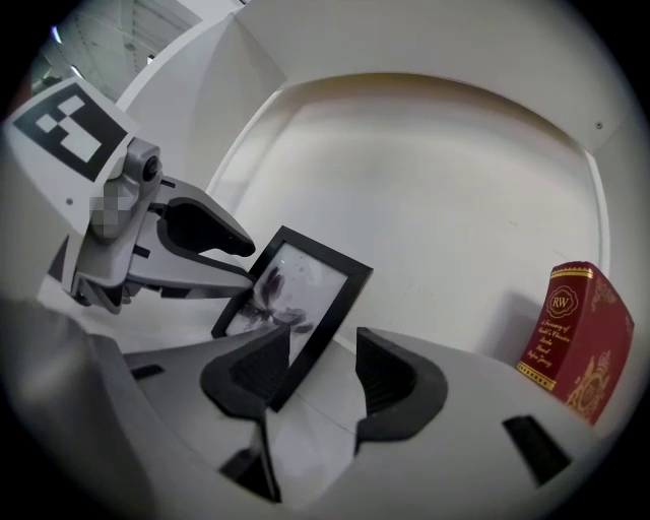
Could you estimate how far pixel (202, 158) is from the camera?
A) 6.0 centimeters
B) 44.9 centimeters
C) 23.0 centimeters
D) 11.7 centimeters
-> C
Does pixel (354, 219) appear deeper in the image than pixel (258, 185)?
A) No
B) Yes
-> A
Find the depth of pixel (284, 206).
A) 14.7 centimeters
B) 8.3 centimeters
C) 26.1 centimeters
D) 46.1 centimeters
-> C
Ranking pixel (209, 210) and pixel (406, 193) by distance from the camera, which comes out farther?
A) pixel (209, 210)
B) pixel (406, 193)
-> B
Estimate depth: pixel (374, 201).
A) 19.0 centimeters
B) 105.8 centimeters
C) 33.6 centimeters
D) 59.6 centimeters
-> A
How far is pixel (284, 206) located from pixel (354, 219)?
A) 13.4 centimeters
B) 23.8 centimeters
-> A
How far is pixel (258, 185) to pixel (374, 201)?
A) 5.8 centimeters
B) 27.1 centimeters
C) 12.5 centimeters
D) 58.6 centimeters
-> B
